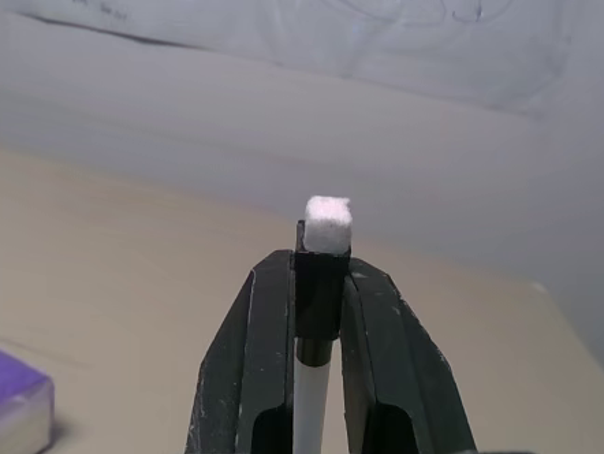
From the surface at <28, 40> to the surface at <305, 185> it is 0.8m.
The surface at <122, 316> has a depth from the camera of 0.6m.
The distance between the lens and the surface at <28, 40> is 1.4m.
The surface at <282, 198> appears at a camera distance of 1.4m.
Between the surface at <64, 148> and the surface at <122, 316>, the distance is 1.0m.
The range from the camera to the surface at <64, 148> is 1.5m.
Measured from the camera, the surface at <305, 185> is 1.4m away.
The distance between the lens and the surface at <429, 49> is 1.3m.
